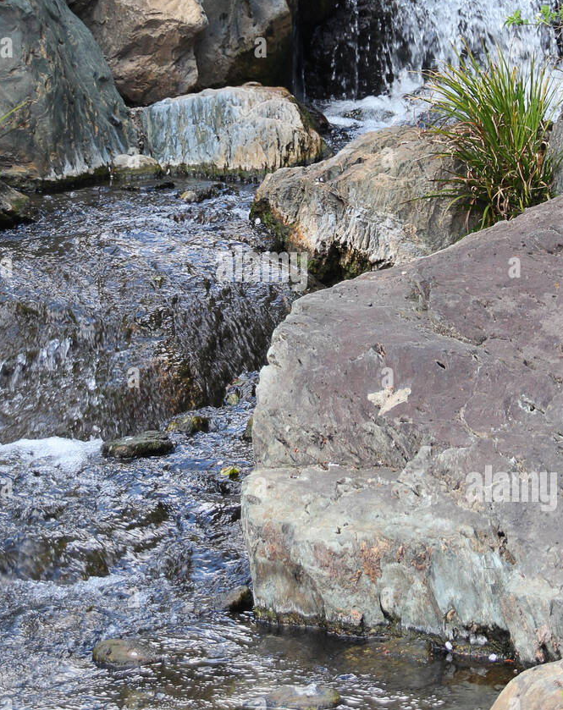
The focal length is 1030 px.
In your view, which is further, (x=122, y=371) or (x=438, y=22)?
(x=438, y=22)

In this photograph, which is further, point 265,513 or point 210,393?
point 210,393

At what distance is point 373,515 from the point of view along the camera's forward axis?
14.0ft

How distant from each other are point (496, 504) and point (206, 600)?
1404 mm

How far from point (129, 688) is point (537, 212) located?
3.41 metres

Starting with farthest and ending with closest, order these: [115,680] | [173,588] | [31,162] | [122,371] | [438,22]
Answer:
1. [438,22]
2. [31,162]
3. [122,371]
4. [173,588]
5. [115,680]

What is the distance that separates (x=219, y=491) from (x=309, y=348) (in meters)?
1.16

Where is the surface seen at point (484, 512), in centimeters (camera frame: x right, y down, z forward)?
(80, 62, 411)

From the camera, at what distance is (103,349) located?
22.3ft

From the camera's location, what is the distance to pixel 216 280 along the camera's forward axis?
25.0 ft

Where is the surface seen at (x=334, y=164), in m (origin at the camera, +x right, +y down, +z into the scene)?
(0.44, -1.58, 8.46)

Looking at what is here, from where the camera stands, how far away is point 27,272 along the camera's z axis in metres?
7.43

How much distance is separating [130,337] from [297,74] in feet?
22.5

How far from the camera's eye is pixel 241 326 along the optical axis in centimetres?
724

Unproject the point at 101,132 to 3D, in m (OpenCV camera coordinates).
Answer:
(-1.80, -2.22, 10.15)

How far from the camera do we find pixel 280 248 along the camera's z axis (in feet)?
27.0

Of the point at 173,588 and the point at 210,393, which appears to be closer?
the point at 173,588

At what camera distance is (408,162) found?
811 cm

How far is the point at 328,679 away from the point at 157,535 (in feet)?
4.77

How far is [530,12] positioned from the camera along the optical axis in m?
12.3

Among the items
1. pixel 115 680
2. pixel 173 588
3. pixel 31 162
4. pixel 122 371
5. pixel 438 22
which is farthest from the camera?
pixel 438 22

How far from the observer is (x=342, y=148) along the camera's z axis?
32.0 feet

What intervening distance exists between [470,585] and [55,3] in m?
8.12
